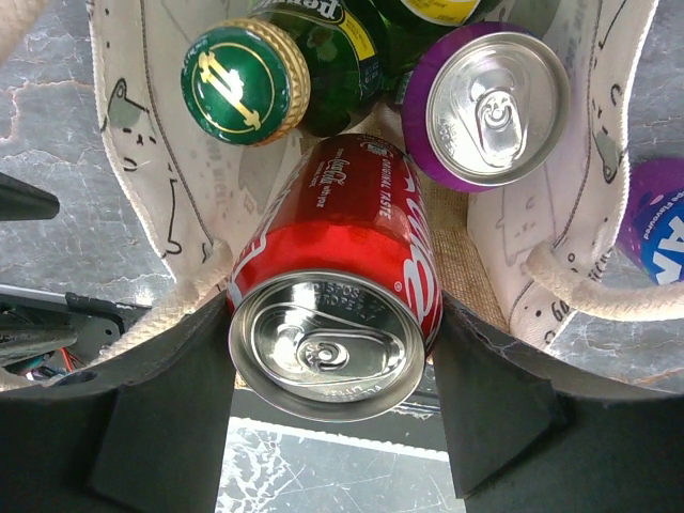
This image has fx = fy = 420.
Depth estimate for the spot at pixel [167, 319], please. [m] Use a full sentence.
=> The spot at pixel [167, 319] sits 0.151 meters from the camera.
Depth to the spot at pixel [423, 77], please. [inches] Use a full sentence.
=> The depth of the spot at pixel [423, 77] is 5.8 inches.
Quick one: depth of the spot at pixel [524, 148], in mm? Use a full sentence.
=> Relative to the camera, the spot at pixel [524, 148] sits at a depth of 144 millimeters.
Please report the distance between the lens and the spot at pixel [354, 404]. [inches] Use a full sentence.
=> The spot at pixel [354, 404] sits 4.8 inches from the camera.
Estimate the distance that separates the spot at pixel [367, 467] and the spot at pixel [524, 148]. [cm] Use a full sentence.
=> A straight line from the spot at pixel [367, 467] to the spot at pixel [524, 148] would be 38.2 centimeters long.
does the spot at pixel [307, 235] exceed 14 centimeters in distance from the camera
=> no
